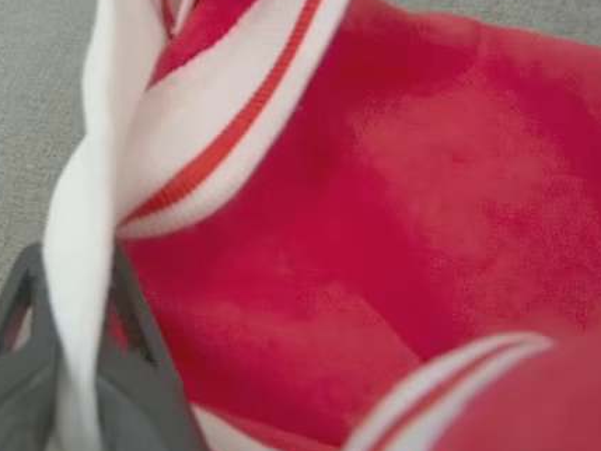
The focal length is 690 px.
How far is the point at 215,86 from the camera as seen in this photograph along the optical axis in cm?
12.0

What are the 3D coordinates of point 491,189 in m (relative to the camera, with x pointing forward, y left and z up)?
(0.180, -0.042, 0.008)

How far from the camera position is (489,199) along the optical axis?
179 millimetres

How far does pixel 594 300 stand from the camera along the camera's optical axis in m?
0.167

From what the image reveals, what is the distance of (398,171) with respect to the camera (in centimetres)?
18.3

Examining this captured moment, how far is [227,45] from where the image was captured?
0.123 metres

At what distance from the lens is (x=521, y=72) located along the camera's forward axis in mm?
188

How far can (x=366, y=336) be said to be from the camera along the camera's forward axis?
16.2cm

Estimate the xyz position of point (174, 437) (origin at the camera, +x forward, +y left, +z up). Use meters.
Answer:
(0.070, 0.013, -0.022)

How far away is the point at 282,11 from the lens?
121mm

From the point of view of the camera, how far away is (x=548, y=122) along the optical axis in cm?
18.4
